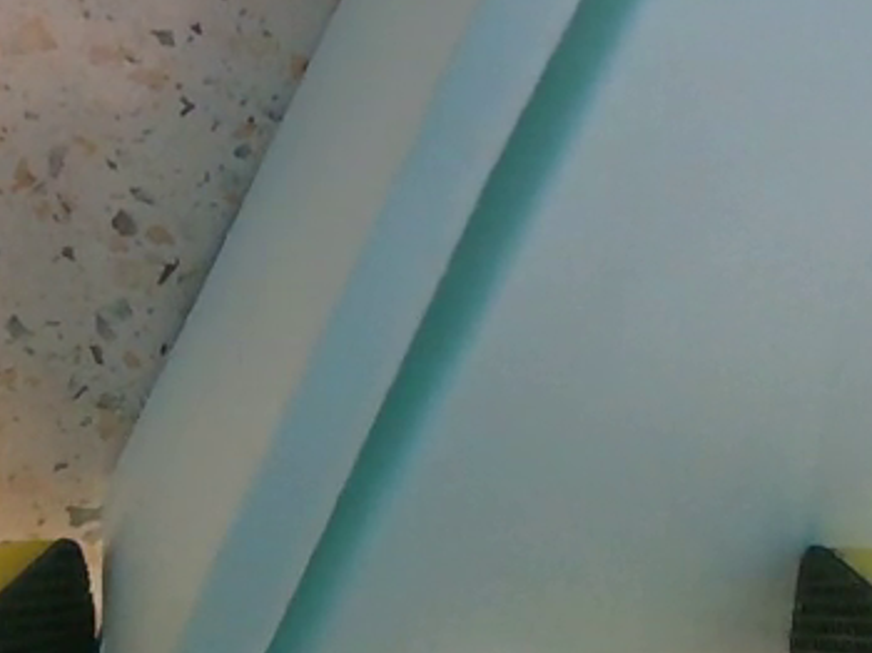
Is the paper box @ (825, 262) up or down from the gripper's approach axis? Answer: Up
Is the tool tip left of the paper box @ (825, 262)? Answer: Yes
